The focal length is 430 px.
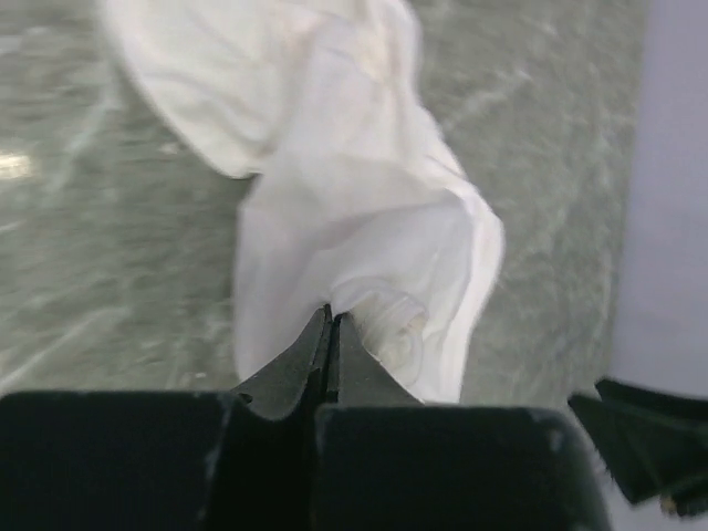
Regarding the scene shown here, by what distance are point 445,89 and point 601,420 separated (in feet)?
1.00

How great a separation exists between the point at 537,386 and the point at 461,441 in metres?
0.58

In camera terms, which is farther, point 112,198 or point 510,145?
point 510,145

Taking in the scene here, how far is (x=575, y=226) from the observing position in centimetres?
54.3

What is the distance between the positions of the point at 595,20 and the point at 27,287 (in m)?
0.62

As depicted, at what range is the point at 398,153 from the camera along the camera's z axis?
338 mm

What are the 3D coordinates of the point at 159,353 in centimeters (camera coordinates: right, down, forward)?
(-13.2, 5.8, 29.4)

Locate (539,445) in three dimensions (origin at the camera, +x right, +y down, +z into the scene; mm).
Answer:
(14, 13, 31)

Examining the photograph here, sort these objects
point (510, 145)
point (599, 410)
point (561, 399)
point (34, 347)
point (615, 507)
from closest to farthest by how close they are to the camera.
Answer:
1. point (34, 347)
2. point (599, 410)
3. point (510, 145)
4. point (561, 399)
5. point (615, 507)

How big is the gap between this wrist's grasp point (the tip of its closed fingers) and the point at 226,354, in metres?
0.20

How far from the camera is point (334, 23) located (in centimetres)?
31.0

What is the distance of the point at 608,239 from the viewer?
1.939ft

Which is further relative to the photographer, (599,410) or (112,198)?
(599,410)

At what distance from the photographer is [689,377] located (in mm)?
587

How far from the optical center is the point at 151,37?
0.859 feet

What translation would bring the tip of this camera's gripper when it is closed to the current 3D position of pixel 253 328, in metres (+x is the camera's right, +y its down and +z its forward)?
(-0.063, 0.024, 0.151)

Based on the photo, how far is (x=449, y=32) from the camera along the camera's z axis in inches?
15.35

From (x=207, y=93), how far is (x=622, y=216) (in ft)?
1.89

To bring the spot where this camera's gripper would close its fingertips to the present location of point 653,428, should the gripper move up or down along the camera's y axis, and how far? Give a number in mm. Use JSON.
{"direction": "down", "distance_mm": 90}

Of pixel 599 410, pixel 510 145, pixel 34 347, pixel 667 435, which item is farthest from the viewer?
pixel 510 145

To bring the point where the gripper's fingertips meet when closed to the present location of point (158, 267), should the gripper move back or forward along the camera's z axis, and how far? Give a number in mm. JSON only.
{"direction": "forward", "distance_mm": 137}

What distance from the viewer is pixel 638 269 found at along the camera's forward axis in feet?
2.04

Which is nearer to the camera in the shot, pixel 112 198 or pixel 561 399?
pixel 112 198

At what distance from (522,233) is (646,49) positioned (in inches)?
13.42

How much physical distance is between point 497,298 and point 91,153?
399mm

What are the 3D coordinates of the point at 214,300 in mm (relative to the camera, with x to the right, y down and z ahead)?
(-99, 23, 309)

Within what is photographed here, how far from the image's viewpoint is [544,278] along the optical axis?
0.52 meters
